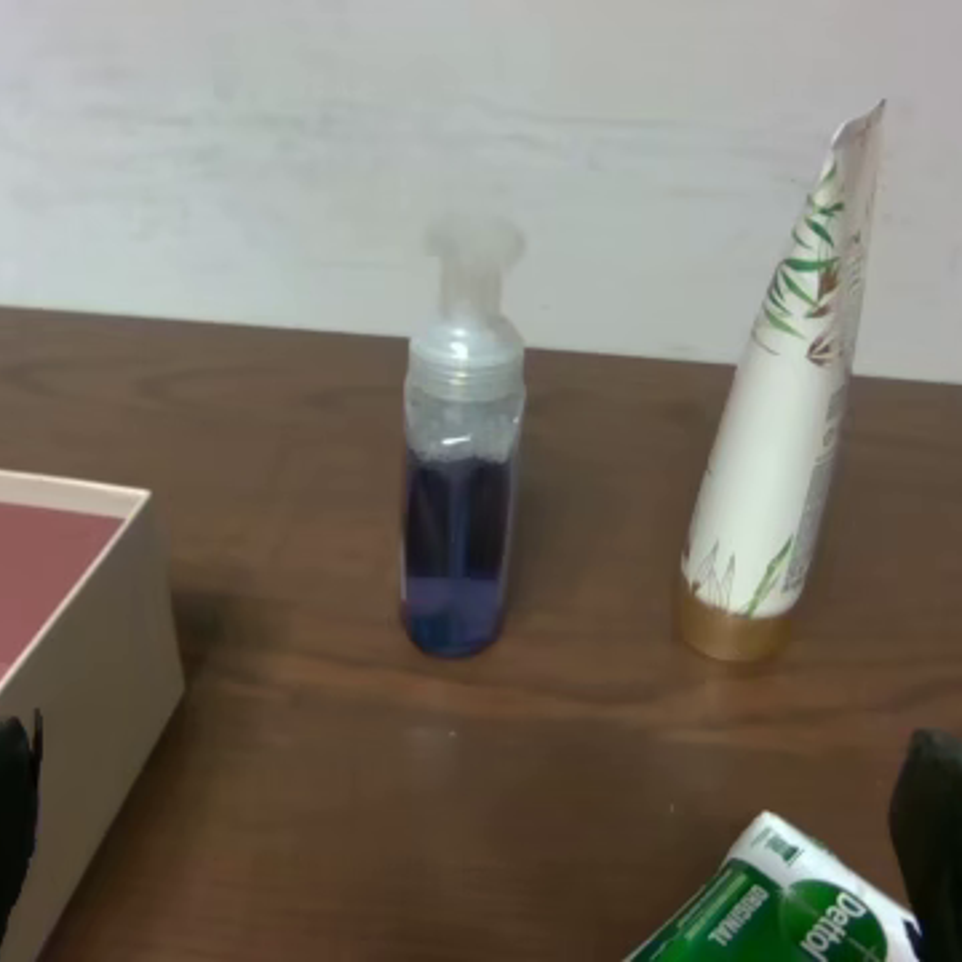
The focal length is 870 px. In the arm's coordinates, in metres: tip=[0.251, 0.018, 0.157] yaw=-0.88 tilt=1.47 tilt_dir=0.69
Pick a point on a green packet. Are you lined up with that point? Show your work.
Green packet: at (781, 909)
Spot straight below the gripper: below the picture
Offset right in the picture ≈ 0.086 m
Offset up in the picture ≈ 0.079 m
Picture right, in the arm's axes = (cos(yaw), sin(yaw)) = (cos(-0.88), sin(-0.88)) = (0.637, -0.771)
Picture up, in the arm's axes = (-sin(yaw), cos(yaw)) = (0.771, 0.637)
Move = offset right · picture right + offset up · picture up = 0.086 · (0.637, -0.771) + 0.079 · (0.771, 0.637) = (0.116, -0.016) m
Goal = tip + move = (0.251, 0.018) + (0.116, -0.016) = (0.367, 0.002) m
Length of the move = √(0.116² + (-0.016)²) = 0.117 m
Lined up (within 0.02 m)? 0.117 ≥ 0.02, so no
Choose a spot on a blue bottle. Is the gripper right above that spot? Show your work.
Blue bottle: at (466, 348)
Spot straight below the gripper: below the picture
Offset right in the picture ≈ 0.000 m
Offset up in the picture ≈ 0.218 m
Picture right, in the arm's axes = (cos(yaw), sin(yaw)) = (cos(-0.88), sin(-0.88)) = (0.637, -0.771)
Picture up, in the arm's axes = (-sin(yaw), cos(yaw)) = (0.771, 0.637)
Move = offset right · picture right + offset up · picture up = 0.000 · (0.637, -0.771) + 0.218 · (0.771, 0.637) = (0.168, 0.139) m
Goal = tip + move = (0.251, 0.018) + (0.168, 0.139) = (0.419, 0.157) m
Length of the move = √(0.168² + 0.139²) = 0.218 m
Lined up (within 0.02 m)? 0.218 ≥ 0.02, so no
